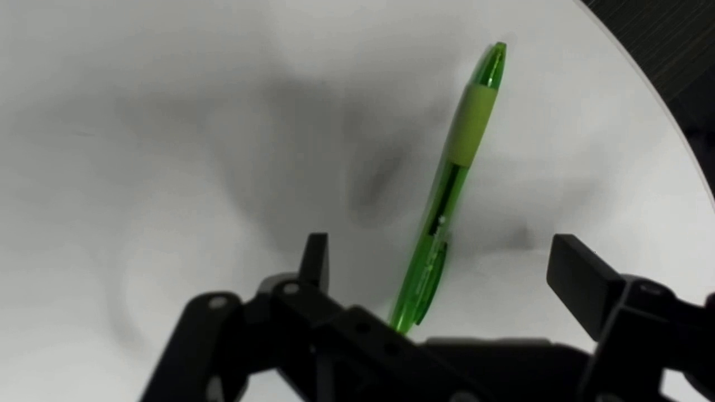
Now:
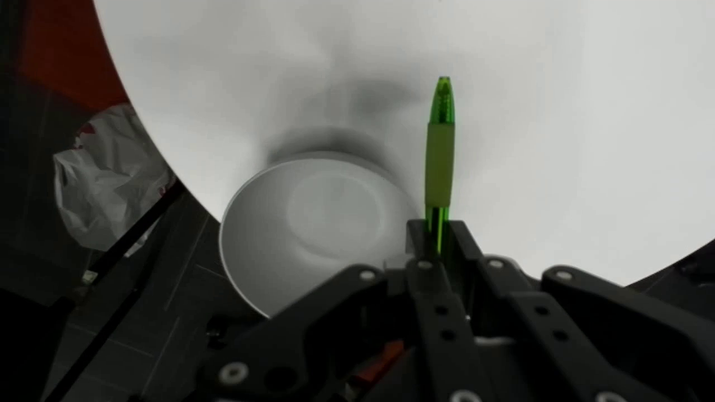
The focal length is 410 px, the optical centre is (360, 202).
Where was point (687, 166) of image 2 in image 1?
out of view
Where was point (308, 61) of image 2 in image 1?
out of view
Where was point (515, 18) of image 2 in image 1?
out of view
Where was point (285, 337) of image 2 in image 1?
on the gripper
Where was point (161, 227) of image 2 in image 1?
out of view
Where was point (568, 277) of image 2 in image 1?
on the gripper
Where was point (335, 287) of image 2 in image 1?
on the gripper
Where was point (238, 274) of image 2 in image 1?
out of view
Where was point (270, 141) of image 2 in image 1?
out of view
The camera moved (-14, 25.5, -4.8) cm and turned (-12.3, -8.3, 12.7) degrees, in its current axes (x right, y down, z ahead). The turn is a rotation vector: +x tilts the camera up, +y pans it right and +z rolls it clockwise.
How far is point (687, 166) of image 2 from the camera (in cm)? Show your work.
In image 1: out of view, so can't triangulate
Depth ≈ 35.8 cm
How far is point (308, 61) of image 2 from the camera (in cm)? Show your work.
In image 1: out of view, so can't triangulate
Depth ≈ 32.4 cm
